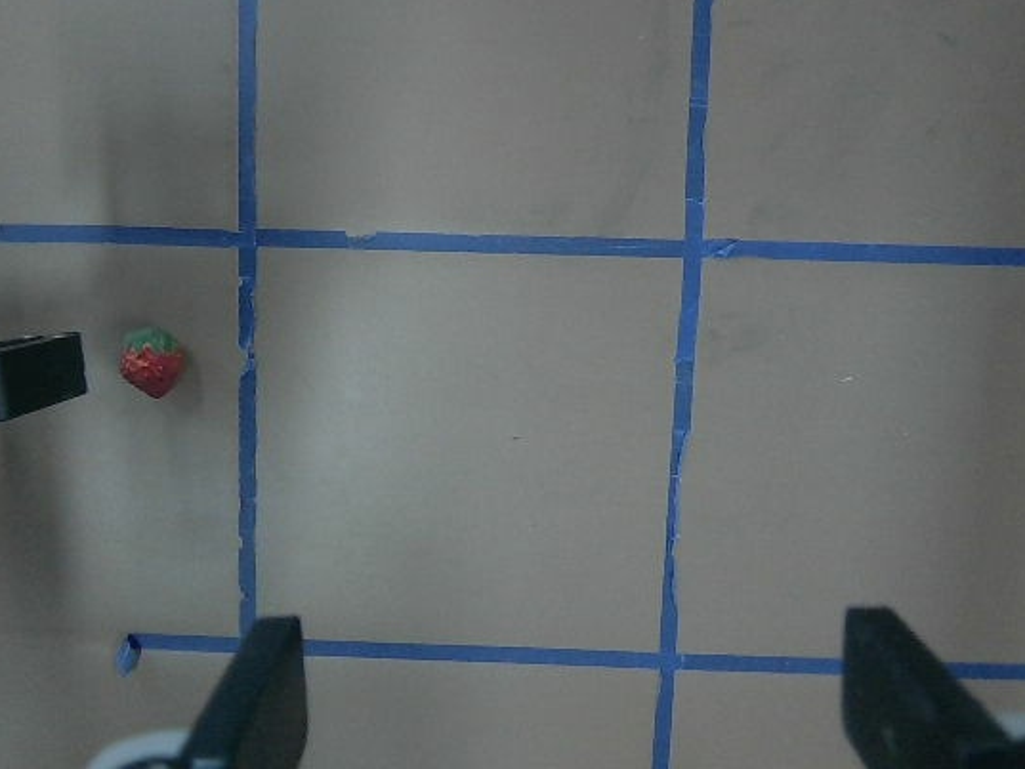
The width across the loose berry seen at (155, 361) works out to 3.5 cm.
